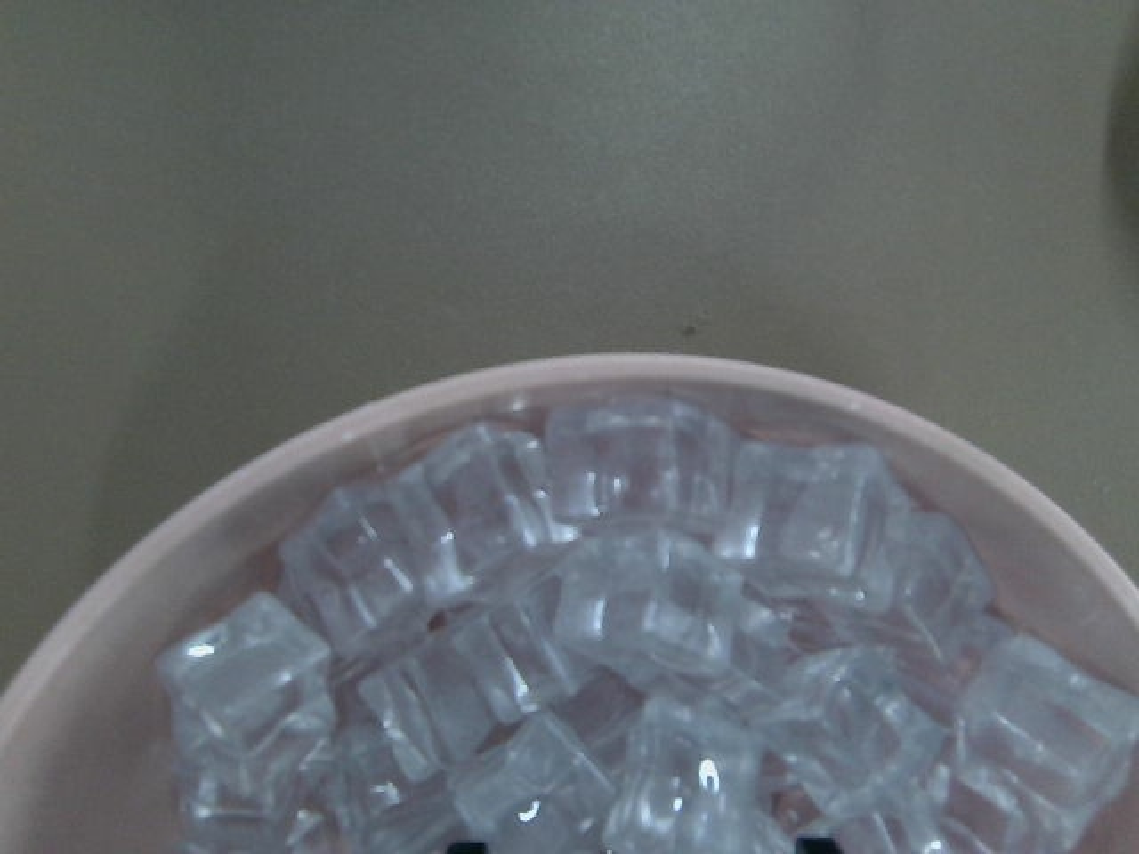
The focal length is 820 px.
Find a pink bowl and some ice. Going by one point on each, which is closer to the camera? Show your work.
Pink bowl: pixel (84, 746), depth ≈ 19.5 cm
Ice: pixel (630, 458), depth ≈ 16.5 cm
Depths: 16.5 < 19.5
Closer: ice
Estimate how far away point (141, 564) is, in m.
0.199
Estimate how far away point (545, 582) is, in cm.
15.6
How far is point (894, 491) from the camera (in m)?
0.168
